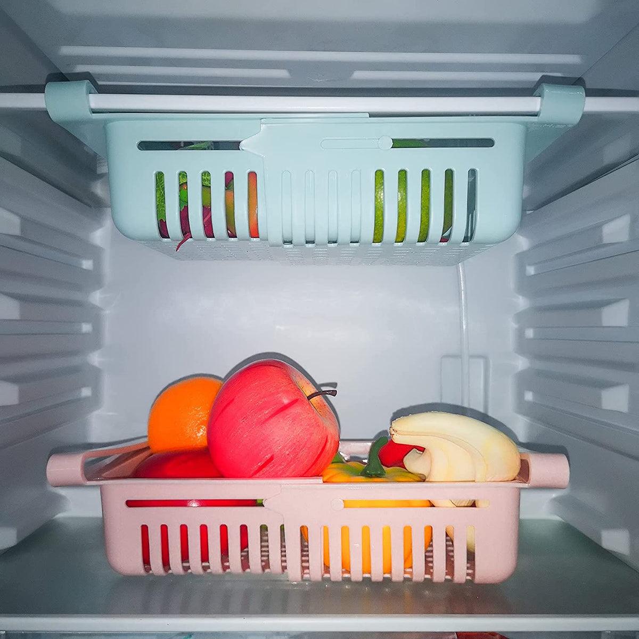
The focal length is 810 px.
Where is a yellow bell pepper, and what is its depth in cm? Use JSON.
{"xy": [371, 475], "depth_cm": 46.8}
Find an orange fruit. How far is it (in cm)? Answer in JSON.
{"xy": [182, 415], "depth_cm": 51.9}
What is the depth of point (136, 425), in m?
0.590
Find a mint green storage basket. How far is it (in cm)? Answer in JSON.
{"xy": [321, 178], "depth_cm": 43.6}
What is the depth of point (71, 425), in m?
0.559
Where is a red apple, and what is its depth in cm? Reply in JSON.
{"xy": [271, 424], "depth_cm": 44.0}
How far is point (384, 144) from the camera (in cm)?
43.4
